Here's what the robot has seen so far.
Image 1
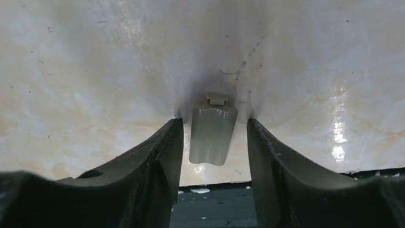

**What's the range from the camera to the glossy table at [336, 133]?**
15.0 centimetres

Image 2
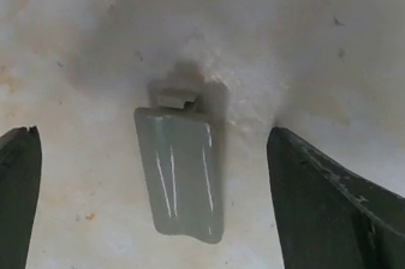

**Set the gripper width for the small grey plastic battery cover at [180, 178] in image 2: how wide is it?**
2.4 centimetres

